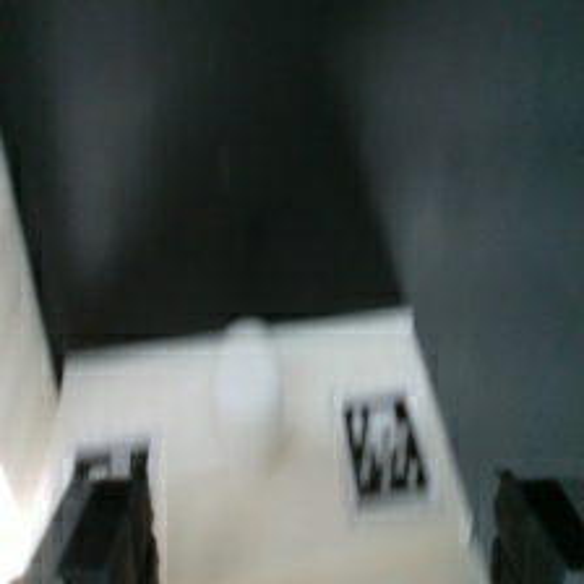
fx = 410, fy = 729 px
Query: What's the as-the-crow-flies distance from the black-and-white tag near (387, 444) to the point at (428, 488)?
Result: Around 0.5 inches.
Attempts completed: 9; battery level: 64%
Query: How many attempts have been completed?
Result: 9 attempts have been completed.
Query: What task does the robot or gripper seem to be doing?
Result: It seems to be moving in towards a pale object with a rounded white part on it, though the exact goal isn't clear.
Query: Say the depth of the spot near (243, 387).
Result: Roughly 4.1 inches from the viewpoint.
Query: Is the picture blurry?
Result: Yes, quite blurry.
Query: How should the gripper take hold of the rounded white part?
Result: Line up the jaws on either side, then close gently.
